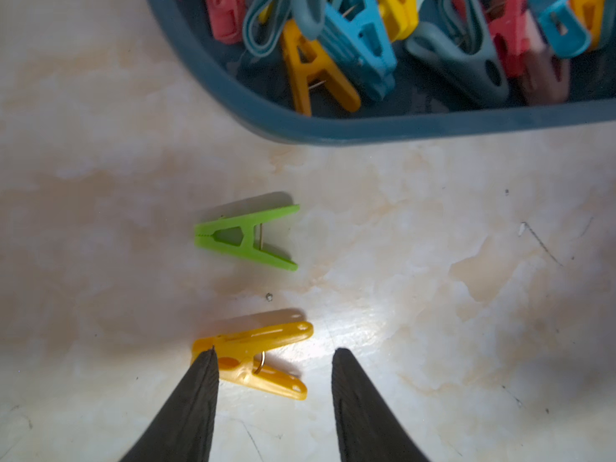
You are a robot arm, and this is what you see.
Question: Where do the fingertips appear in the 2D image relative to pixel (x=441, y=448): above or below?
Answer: Above

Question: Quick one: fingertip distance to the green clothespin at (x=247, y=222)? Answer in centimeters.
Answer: 5.5 cm

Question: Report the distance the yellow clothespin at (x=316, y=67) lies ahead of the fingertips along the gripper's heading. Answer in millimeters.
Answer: 76 mm

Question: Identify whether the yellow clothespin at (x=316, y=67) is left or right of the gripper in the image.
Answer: Right

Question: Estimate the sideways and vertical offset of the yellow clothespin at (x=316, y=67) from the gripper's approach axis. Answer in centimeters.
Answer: Right by 2.1 cm, then up by 8.5 cm

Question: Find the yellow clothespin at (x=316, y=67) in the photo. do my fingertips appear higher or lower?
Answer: Lower

